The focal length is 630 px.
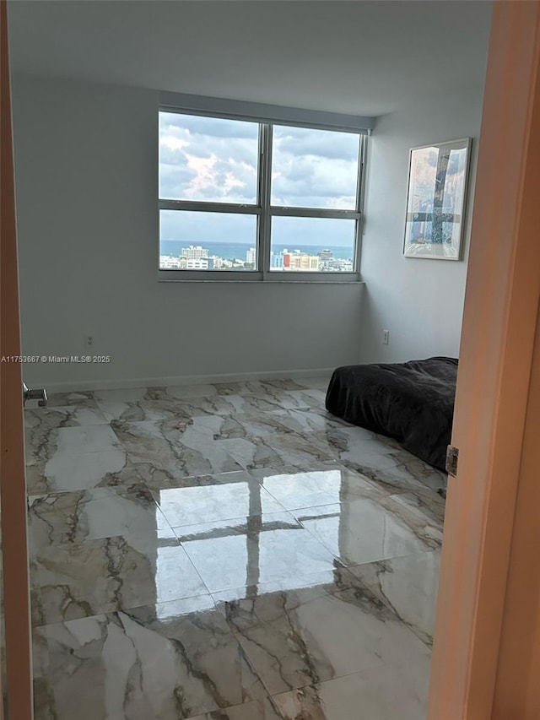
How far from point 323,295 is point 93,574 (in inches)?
149

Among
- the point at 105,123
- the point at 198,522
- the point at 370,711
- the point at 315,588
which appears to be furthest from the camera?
the point at 105,123

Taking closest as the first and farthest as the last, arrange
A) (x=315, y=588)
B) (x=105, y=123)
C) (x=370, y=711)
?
(x=370, y=711)
(x=315, y=588)
(x=105, y=123)

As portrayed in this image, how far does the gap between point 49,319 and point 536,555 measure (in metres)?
4.28

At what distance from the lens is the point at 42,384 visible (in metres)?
4.89

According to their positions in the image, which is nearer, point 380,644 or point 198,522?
point 380,644

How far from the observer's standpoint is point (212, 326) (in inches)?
210

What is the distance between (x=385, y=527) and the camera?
280 centimetres

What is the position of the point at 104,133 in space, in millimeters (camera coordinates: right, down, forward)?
(-1249, -1704, 4715)

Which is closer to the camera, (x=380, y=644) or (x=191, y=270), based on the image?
(x=380, y=644)

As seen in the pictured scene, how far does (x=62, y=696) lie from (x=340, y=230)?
15.5 ft

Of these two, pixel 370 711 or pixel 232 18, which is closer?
pixel 370 711

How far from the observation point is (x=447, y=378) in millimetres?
4113

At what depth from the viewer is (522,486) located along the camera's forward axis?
1142 millimetres

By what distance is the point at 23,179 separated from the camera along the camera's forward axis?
4.56m

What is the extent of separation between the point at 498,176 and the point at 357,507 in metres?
2.20

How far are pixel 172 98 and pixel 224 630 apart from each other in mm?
4074

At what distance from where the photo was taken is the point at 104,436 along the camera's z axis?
3912 millimetres

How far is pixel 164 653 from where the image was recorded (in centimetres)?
191

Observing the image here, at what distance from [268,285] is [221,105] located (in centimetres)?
150

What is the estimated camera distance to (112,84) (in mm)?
4637

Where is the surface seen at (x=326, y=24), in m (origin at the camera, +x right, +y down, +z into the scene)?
(0.29, -1.72, 3.20)

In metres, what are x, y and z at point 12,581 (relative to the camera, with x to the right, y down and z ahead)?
(-0.45, 0.38, 1.09)
